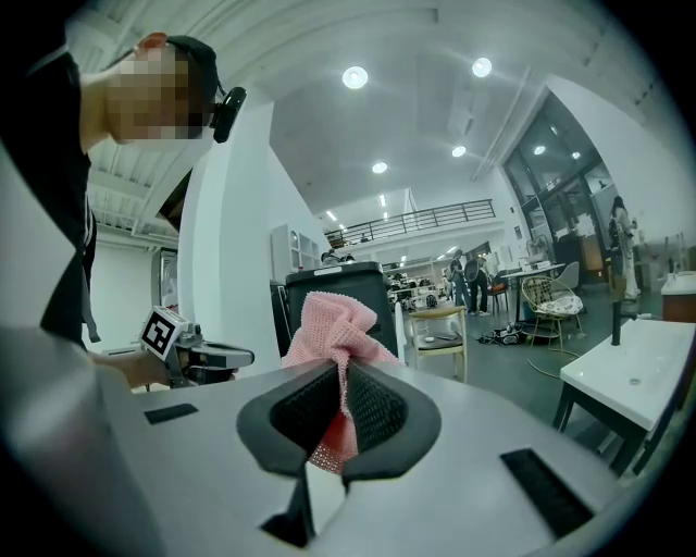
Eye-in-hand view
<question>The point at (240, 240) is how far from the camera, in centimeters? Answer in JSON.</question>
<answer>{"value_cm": 55.8}</answer>
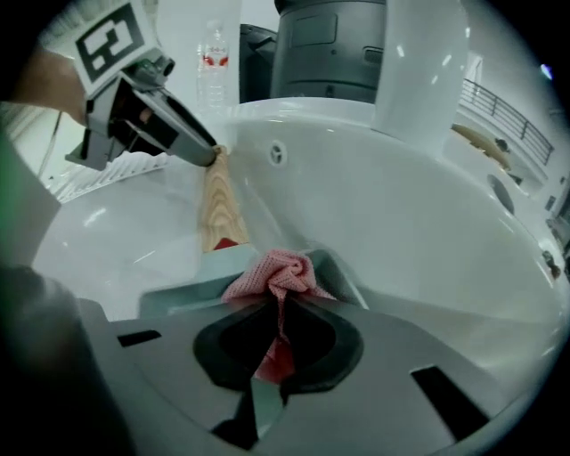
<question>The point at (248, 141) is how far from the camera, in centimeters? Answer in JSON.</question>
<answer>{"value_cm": 14.7}</answer>
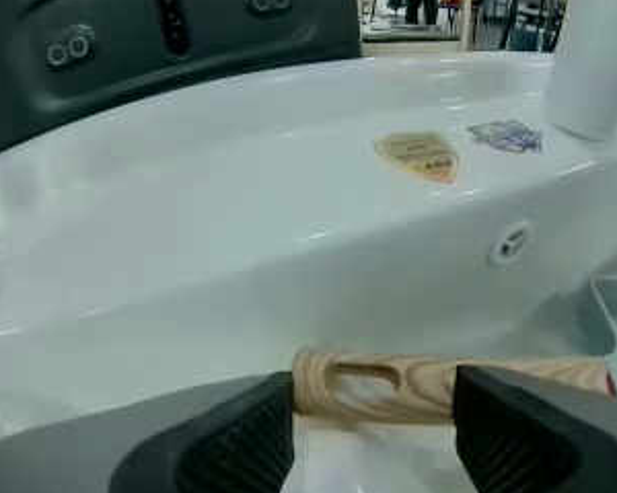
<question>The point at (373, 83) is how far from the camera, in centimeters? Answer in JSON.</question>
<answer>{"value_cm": 15.0}</answer>
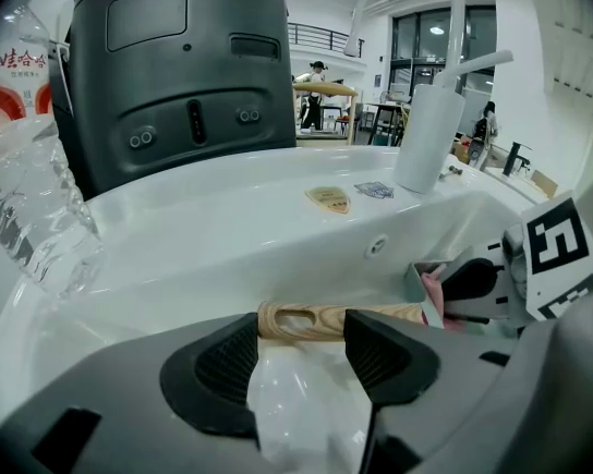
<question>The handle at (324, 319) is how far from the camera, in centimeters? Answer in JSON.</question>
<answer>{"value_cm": 9.7}</answer>
